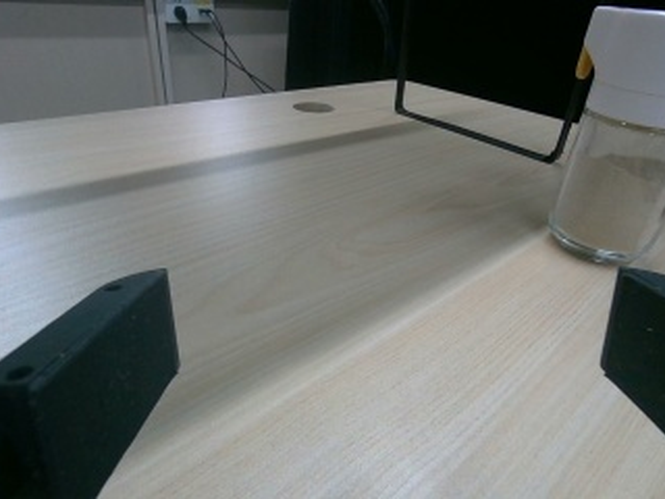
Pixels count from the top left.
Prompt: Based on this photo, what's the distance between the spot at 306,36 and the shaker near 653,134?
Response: around 139.2 cm

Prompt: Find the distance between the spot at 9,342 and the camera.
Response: around 17.5 cm

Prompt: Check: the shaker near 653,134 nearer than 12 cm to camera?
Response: no

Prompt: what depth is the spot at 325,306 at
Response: around 20.8 cm

